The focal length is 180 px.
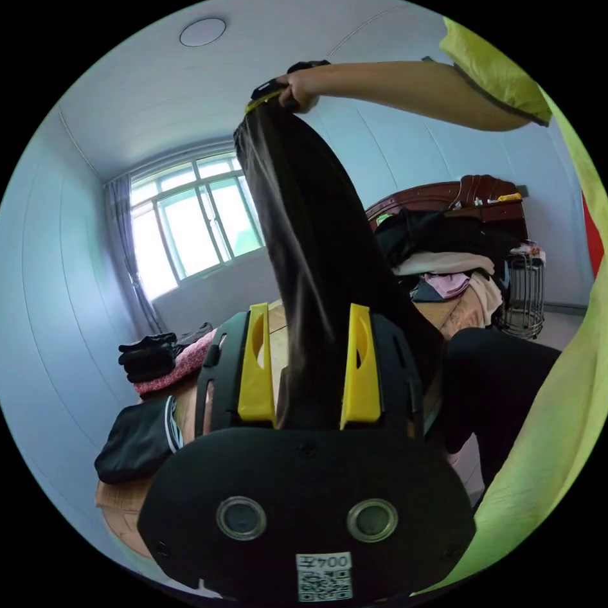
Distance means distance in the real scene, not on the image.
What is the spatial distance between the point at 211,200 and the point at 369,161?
2.46m

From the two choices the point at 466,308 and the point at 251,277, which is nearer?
the point at 466,308

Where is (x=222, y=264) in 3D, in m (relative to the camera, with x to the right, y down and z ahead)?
(-1.268, -0.620, 2.634)

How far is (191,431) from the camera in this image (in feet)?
1.46

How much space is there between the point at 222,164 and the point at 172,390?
357.9cm

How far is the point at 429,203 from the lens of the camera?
138.5cm

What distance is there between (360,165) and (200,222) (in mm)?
2511

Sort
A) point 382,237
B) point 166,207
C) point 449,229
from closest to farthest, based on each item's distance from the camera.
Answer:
point 449,229, point 382,237, point 166,207

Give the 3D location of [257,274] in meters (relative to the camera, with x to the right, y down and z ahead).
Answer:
(-0.747, -0.481, 2.835)

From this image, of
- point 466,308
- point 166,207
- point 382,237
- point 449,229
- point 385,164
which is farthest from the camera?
point 166,207

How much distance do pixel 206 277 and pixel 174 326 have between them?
35.32 inches

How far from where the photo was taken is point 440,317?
57.8 cm

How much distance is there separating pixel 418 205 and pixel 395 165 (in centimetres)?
53.3

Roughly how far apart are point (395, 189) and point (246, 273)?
7.797 ft

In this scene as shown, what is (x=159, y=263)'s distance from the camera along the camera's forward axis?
2.22 m

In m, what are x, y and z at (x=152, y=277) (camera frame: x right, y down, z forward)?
(-2.319, -0.418, 2.173)

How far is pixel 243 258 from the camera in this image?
275.6 cm

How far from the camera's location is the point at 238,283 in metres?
2.71

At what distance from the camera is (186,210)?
2.37 metres

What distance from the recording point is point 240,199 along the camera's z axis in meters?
2.75

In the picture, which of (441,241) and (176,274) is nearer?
(441,241)

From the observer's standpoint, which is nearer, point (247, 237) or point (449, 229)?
point (449, 229)

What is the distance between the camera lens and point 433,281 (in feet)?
2.58
